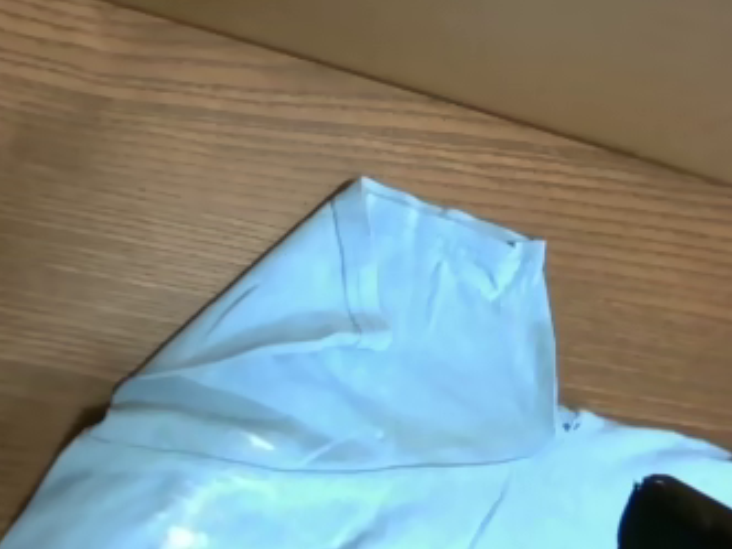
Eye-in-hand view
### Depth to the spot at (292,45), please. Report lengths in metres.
0.333 m

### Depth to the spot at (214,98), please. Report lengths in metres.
0.323 m

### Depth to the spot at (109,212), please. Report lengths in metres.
0.299 m

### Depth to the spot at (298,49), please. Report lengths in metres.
0.335 m

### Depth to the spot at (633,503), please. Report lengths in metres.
0.100 m

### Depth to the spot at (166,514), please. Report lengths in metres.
0.292 m

